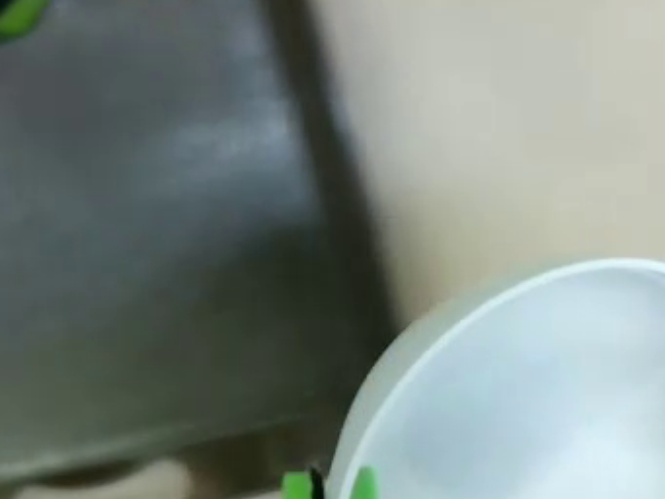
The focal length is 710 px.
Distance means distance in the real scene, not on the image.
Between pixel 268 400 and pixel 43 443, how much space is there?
0.326 feet

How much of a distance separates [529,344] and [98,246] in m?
0.179

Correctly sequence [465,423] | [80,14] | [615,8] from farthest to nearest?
[615,8]
[80,14]
[465,423]

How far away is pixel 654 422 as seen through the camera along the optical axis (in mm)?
152

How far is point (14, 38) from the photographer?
240mm

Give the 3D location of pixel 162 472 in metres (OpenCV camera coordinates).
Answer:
(-0.071, 0.095, 0.283)

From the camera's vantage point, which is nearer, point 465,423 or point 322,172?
point 465,423

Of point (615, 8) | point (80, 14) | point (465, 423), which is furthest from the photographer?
point (615, 8)

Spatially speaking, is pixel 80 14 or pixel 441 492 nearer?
pixel 441 492

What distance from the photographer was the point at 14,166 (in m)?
0.255

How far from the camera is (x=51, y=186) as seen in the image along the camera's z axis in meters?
0.258

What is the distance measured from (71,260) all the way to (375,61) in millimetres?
141

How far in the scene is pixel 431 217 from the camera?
28.0cm

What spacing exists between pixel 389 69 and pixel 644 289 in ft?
0.511

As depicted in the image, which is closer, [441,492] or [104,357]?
[441,492]

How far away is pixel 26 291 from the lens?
0.868 ft

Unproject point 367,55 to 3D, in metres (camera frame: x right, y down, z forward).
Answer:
(0.014, -0.074, 0.265)

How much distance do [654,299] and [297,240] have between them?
15.6cm

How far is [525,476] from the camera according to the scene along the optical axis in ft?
0.515

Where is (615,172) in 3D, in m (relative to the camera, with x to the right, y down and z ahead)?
(0.121, -0.032, 0.285)

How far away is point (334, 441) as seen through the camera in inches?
10.99

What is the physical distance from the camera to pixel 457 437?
15.1 centimetres

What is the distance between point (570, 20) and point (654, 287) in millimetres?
169
